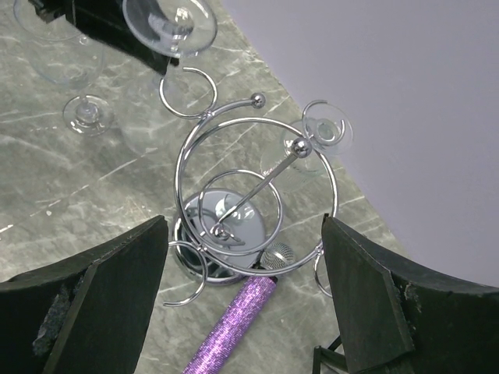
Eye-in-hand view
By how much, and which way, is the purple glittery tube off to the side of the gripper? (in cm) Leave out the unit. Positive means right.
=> -4.2
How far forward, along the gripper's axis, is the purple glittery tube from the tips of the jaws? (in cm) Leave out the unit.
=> 1.4
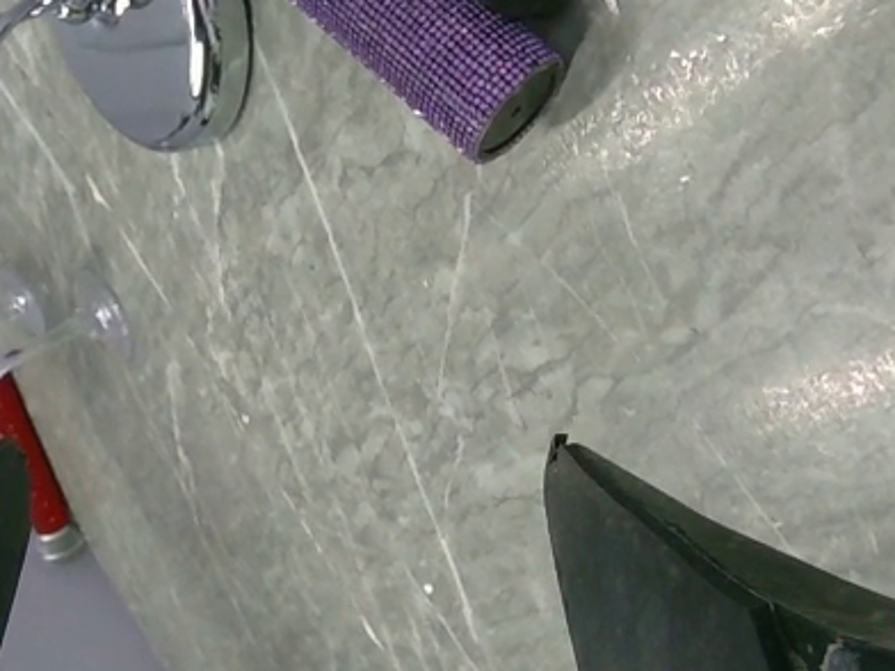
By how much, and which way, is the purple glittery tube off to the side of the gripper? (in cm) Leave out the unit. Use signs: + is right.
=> +4.3
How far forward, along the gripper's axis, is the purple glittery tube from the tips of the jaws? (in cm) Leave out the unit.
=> 12.5
